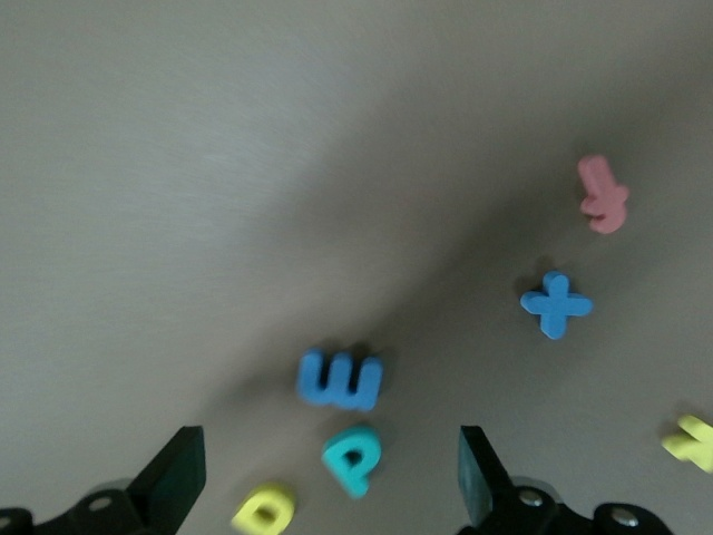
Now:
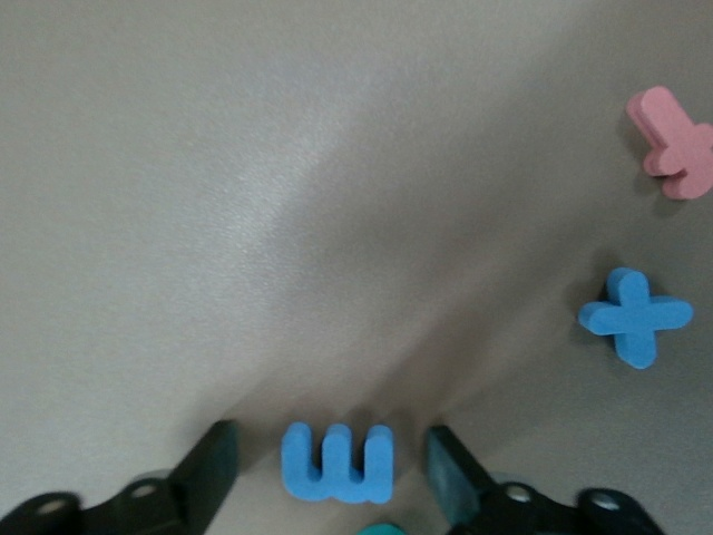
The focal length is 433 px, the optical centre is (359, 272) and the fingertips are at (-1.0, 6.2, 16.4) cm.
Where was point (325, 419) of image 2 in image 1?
[334, 346]
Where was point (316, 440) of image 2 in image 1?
[325, 361]
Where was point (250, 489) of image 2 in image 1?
[270, 395]
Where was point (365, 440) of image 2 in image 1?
[361, 366]
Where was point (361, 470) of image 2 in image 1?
[355, 386]
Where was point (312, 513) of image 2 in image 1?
[314, 413]
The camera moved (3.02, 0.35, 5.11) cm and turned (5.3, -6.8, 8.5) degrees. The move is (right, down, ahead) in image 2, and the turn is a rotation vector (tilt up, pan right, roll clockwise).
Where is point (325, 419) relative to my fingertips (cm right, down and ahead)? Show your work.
Same point in image 1: (334, 346)
Lens distortion: small
Without the rotation = (334, 346) rotated by (-5.3, 6.8, -8.5) degrees = (400, 387)
Shift in x = 400 − 325 = 75 px
Pixels from centre = 400 − 359 = 41 px
Depth = (focal length × move right − pixels from centre × move ahead) / shift = (433 × 3.02 − 41 × 5.11) / 75 = (1307.66 − 209.51) / 75 = 1098.15 / 75 = 14.6 cm
Right of the camera = (x − centre x) × depth / focal length = (325 − 359) × 14.6 / 433 = -1.1 cm
Down from the camera = (y − centre y) × depth / focal length = (419 − 272) × 14.6 / 433 = 5.0 cm
Offset = (right, down, depth) − fingertips = (-1.1, 5.0, 14.6) − (-1.0, 6.2, 16.4) = (-0.1, -1.2, -1.8) cm
Would the fingertips close on that exact spot? maybe
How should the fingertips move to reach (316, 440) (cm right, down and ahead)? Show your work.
Same point in image 1: (325, 361)
Lens distortion: small
Without the rotation = (325, 361) rotated by (-5.3, 6.8, -8.5) degrees = (393, 404)
Shift in x = 393 − 316 = 77 px
Pixels from centre = 393 − 359 = 34 px
Depth = (focal length × move right − pixels from centre × move ahead) / shift = (433 × 3.02 − 34 × 5.11) / 77 = (1307.66 − 173.74) / 77 = 1133.92 / 77 = 14.7 cm
Right of the camera = (x − centre x) × depth / focal length = (316 − 359) × 14.7 / 433 = -1.5 cm
Down from the camera = (y − centre y) × depth / focal length = (440 − 272) × 14.7 / 433 = 5.7 cm
Offset = (right, down, depth) − fingertips = (-1.5, 5.7, 14.7) − (-1.0, 6.2, 16.4) = (-0.5, -0.5, -1.7) cm
Would the fingertips close on that exact spot? yes
